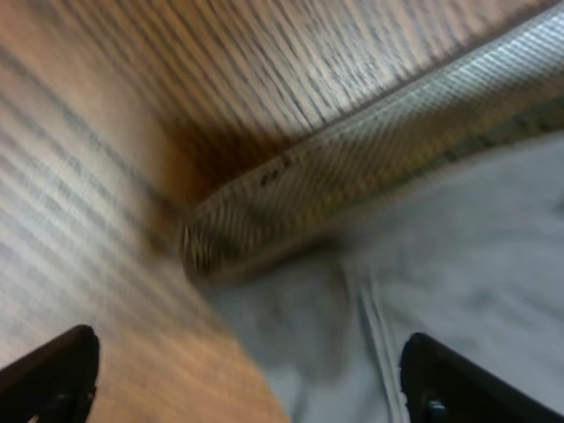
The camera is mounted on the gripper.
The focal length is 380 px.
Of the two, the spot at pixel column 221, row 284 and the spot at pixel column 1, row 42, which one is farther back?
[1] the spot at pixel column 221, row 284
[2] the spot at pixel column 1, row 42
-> 1
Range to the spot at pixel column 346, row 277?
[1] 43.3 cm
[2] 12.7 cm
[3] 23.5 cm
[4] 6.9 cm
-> 2
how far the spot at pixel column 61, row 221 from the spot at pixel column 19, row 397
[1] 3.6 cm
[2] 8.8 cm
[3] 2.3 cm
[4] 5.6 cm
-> 4
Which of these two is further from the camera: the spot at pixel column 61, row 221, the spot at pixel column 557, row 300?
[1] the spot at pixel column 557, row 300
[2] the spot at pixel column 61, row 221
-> 1
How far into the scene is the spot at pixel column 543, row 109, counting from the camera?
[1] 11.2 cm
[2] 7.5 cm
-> 1
